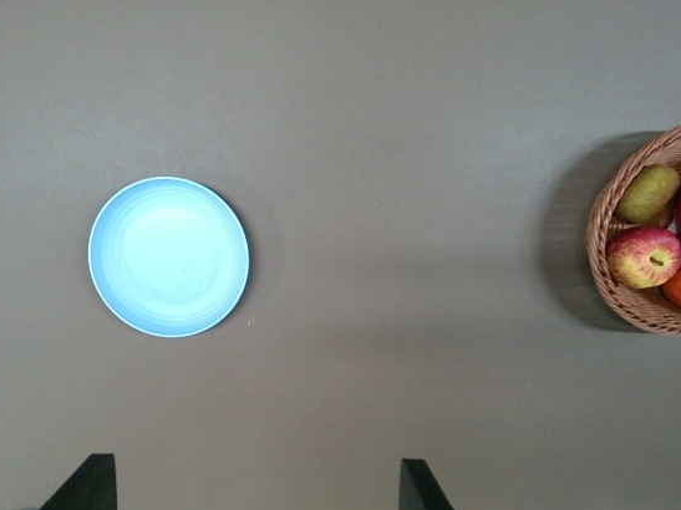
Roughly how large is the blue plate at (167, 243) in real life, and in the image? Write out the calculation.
Physical size ≈ 19.8 cm
Edges: (168, 177), (168, 336)
Size in pixels = 336 - 177 = 159 px
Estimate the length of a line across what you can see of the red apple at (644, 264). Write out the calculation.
Physical size ≈ 7.0 cm
Edges: (644, 227), (644, 287)
Size in pixels = 287 - 227 = 60 px
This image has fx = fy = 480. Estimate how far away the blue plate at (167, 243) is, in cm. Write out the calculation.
Depth = focal length · physical size / size in pixels = 480 · 19.8 / 159 = 59.8 cm
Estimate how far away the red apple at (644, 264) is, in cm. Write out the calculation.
Depth = focal length · physical size / size in pixels = 480 · 7.0 / 60 = 56.0 cm
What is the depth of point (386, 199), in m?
0.60
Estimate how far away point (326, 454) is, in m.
0.68
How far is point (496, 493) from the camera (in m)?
0.69
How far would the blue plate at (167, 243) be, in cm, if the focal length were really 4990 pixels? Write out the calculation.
Depth = focal length · physical size / size in pixels = 4990 · 19.8 / 159 = 621.4 cm
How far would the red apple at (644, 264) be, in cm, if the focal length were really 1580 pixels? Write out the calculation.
Depth = focal length · physical size / size in pixels = 1580 · 7.0 / 60 = 184.3 cm
